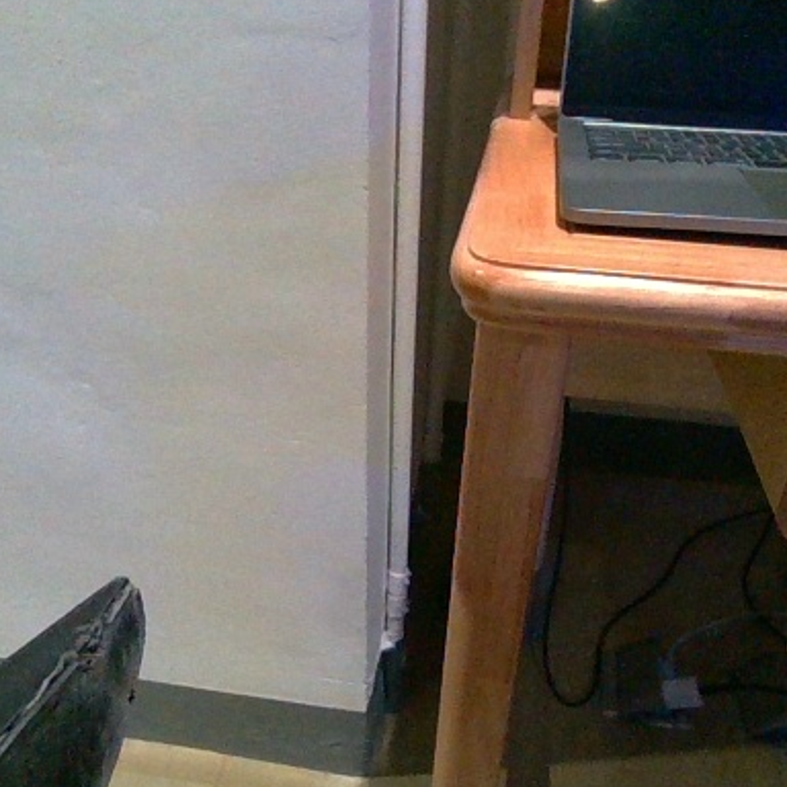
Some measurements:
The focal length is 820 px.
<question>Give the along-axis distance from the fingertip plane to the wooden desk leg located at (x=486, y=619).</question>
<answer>242 millimeters or so.</answer>
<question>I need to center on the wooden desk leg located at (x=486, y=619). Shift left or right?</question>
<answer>Pretty sure it's right.</answer>
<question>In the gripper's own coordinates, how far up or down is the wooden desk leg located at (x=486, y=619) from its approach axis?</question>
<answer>Move 219 millimeters down.</answer>
